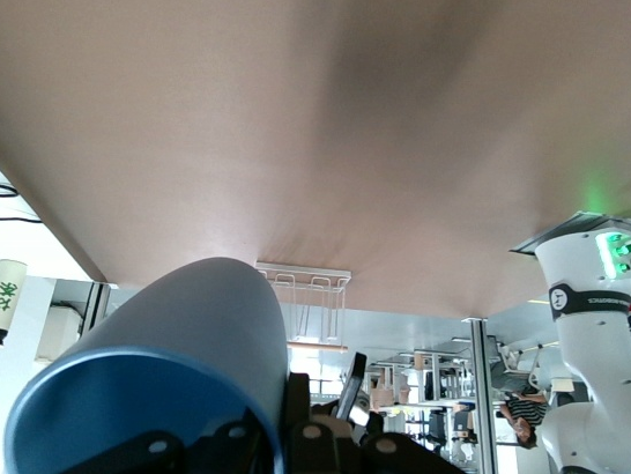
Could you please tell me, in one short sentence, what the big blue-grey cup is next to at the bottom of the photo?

The cup is next to the black gripper.

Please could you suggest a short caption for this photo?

Upside-down view from a robot gripper in a workspace

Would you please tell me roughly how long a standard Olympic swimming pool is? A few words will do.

50 metres long

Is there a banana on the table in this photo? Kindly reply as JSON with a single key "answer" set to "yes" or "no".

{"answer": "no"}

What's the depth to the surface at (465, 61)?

45.2 centimetres

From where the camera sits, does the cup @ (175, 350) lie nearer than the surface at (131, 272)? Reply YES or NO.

YES

